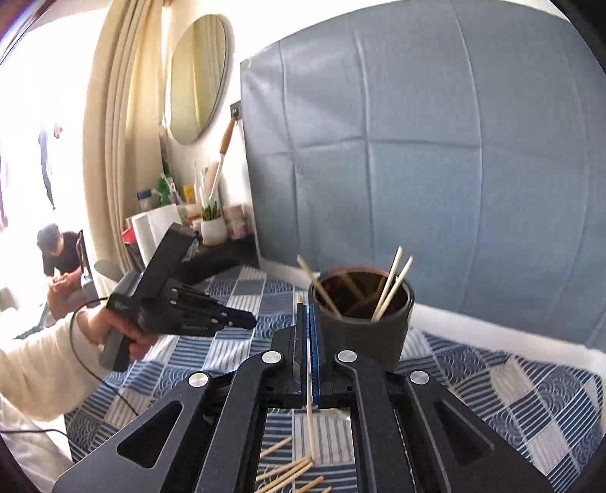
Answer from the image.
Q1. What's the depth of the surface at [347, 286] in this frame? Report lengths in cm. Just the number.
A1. 27

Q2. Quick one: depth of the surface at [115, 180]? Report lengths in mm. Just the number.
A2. 759

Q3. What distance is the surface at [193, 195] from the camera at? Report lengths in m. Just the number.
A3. 0.84

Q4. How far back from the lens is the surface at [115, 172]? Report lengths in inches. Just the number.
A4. 30

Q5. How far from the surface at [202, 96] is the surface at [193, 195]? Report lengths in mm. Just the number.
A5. 393

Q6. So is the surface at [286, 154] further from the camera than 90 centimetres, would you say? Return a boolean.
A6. False

